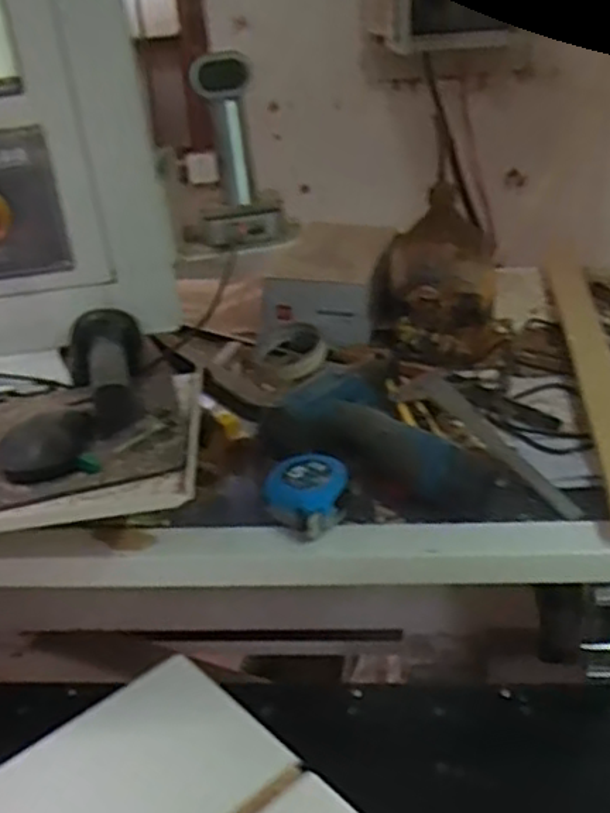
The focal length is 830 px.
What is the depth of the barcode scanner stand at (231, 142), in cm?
78.1
